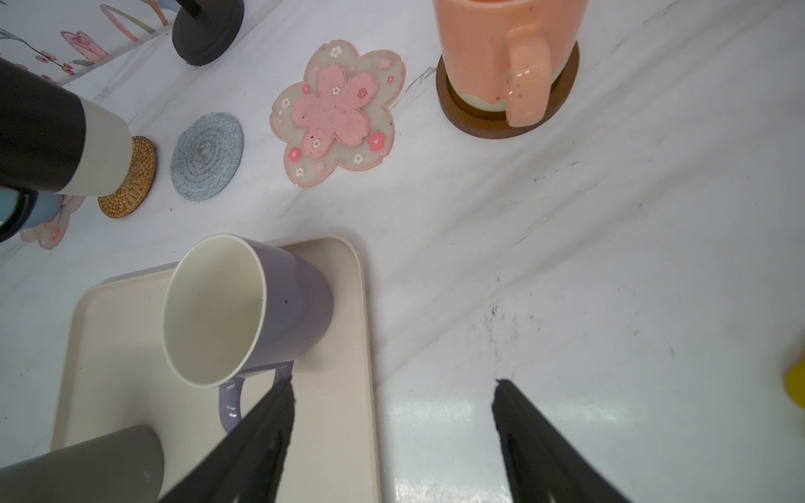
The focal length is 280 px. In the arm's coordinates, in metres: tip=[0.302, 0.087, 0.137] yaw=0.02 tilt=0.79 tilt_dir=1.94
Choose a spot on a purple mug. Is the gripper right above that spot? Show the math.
Purple mug: at (278, 302)
Where the gripper would land: (443, 353)
Error right in the picture ~ -0.088 m
Error up in the picture ~ 0.034 m
Picture right, in the arm's axes = (cos(yaw), sin(yaw)) = (cos(0.02), sin(0.02)) = (1.000, 0.020)
Picture up, in the arm's axes = (-sin(yaw), cos(yaw)) = (-0.020, 1.000)
Move = error right * picture right + error up * picture up = -0.088 * (1.000, 0.020) + 0.034 * (-0.020, 1.000) = (-0.089, 0.032) m
Target = tip + move = (0.302, 0.087) + (-0.089, 0.032) = (0.213, 0.119) m
Length of the move = sqrt((-0.089)**2 + 0.032**2) = 0.095 m
Lined up (within 0.02 m)? 0.095 >= 0.02, so no
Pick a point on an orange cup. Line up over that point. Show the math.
Orange cup: at (507, 40)
Where the gripper would land: (443, 353)
Error right in the picture ~ 0.056 m
Error up in the picture ~ 0.156 m
Picture right, in the arm's axes = (cos(yaw), sin(yaw)) = (cos(0.02), sin(0.02)) = (1.000, 0.020)
Picture up, in the arm's axes = (-sin(yaw), cos(yaw)) = (-0.020, 1.000)
Move = error right * picture right + error up * picture up = 0.056 * (1.000, 0.020) + 0.156 * (-0.020, 1.000) = (0.053, 0.157) m
Target = tip + move = (0.302, 0.087) + (0.053, 0.157) = (0.355, 0.244) m
Length of the move = sqrt(0.053**2 + 0.157**2) = 0.166 m
Already lined up (within 0.02 m)? 0.166 >= 0.02, so no
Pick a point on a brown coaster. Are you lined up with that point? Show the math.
Brown coaster: at (124, 200)
Where the gripper would land: (443, 353)
Error right in the picture ~ -0.401 m
Error up in the picture ~ 0.165 m
Picture right, in the arm's axes = (cos(yaw), sin(yaw)) = (cos(0.02), sin(0.02)) = (1.000, 0.020)
Picture up, in the arm's axes = (-sin(yaw), cos(yaw)) = (-0.020, 1.000)
Move = error right * picture right + error up * picture up = -0.401 * (1.000, 0.020) + 0.165 * (-0.020, 1.000) = (-0.404, 0.157) m
Target = tip + move = (0.302, 0.087) + (-0.404, 0.157) = (-0.102, 0.244) m
Length of the move = sqrt((-0.404)**2 + 0.157**2) = 0.433 m
Lined up (within 0.02 m)? 0.433 >= 0.02, so no
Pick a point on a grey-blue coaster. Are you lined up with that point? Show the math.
Grey-blue coaster: at (208, 151)
Where the gripper would land: (443, 353)
Error right in the picture ~ -0.263 m
Error up in the picture ~ 0.204 m
Picture right, in the arm's axes = (cos(yaw), sin(yaw)) = (cos(0.02), sin(0.02)) = (1.000, 0.020)
Picture up, in the arm's axes = (-sin(yaw), cos(yaw)) = (-0.020, 1.000)
Move = error right * picture right + error up * picture up = -0.263 * (1.000, 0.020) + 0.204 * (-0.020, 1.000) = (-0.267, 0.199) m
Target = tip + move = (0.302, 0.087) + (-0.267, 0.199) = (0.035, 0.286) m
Length of the move = sqrt((-0.267)**2 + 0.199**2) = 0.333 m
Lined up (within 0.02 m)? 0.333 >= 0.02, so no
